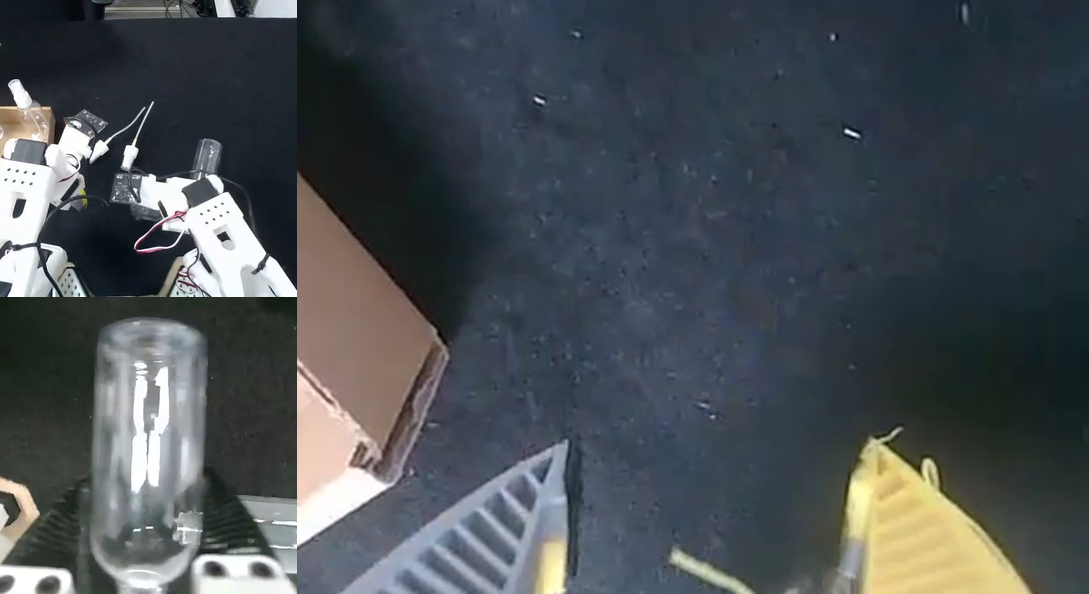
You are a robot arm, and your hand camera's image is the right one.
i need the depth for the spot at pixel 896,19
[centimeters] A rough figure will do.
Approx. 18 centimeters.
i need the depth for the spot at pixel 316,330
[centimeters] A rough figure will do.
Approx. 15 centimeters.
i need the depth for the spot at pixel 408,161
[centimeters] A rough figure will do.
Approx. 18 centimeters.
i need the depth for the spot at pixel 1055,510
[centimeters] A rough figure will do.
Approx. 22 centimeters.
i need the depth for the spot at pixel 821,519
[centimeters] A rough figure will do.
Approx. 22 centimeters.
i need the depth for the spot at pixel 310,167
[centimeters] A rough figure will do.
Approx. 18 centimeters.
